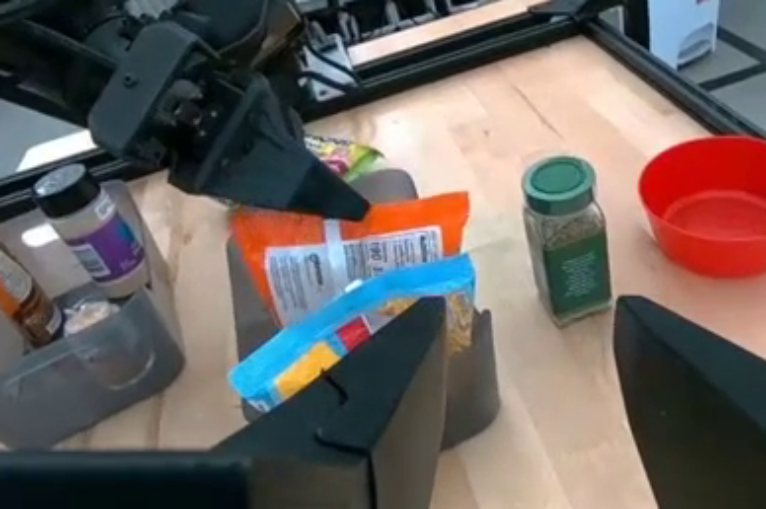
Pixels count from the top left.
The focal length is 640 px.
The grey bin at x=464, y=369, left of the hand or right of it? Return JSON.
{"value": "left"}
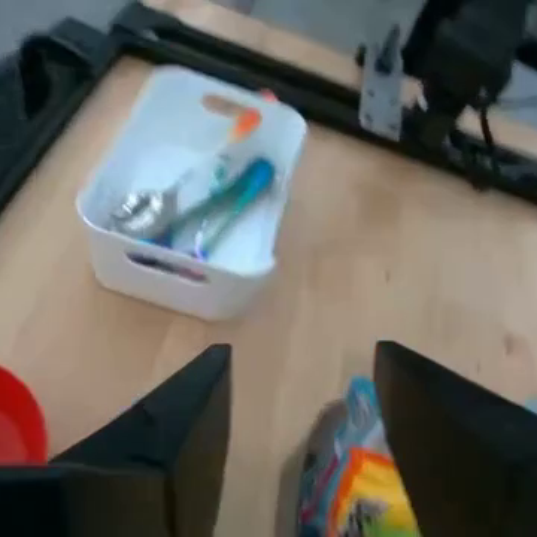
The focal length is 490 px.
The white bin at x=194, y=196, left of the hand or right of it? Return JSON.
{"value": "left"}
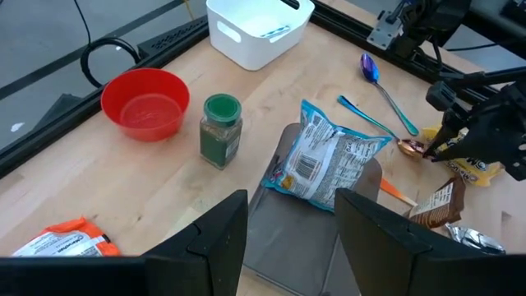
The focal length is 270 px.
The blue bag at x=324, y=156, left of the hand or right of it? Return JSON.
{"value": "right"}
